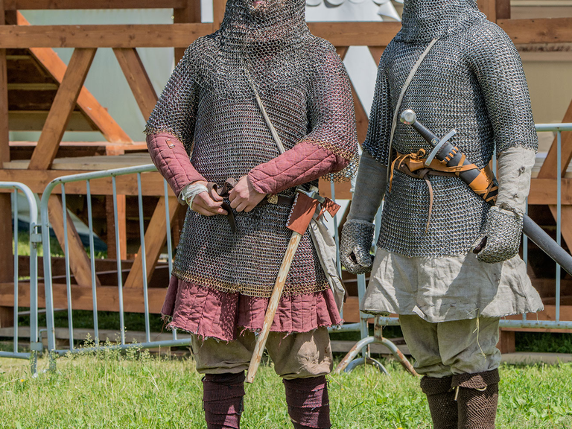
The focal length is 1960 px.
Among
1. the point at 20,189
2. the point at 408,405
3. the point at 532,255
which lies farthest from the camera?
the point at 532,255

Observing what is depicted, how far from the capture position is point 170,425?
8.20 m

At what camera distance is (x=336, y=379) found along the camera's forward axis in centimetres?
946

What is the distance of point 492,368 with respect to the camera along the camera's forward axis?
588cm

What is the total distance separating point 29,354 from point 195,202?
491 cm

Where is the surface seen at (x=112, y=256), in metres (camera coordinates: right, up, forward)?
(-1.62, -0.40, 18.43)

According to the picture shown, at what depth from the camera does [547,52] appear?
2090 centimetres

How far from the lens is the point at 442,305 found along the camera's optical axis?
18.6 ft

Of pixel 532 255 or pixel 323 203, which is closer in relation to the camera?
pixel 323 203

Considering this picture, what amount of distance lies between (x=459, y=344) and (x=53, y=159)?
7.07m

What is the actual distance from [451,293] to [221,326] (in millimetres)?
733

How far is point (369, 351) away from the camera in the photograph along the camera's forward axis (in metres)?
10.5

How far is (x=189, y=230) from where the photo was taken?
6.16 meters

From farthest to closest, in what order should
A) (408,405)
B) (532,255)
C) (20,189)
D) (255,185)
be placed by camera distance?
1. (532,255)
2. (20,189)
3. (408,405)
4. (255,185)

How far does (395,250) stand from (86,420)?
2.86 m

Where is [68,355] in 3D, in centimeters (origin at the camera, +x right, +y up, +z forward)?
(-120, -78, 1088)

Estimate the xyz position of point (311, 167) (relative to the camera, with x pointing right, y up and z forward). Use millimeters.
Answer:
(77, 141, 5845)

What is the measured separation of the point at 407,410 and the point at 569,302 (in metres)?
3.65

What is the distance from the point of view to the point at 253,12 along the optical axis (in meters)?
5.94

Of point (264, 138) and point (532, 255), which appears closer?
point (264, 138)

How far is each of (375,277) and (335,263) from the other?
0.37m

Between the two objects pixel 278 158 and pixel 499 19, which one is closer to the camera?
pixel 278 158

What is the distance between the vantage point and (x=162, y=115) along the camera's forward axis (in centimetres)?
614
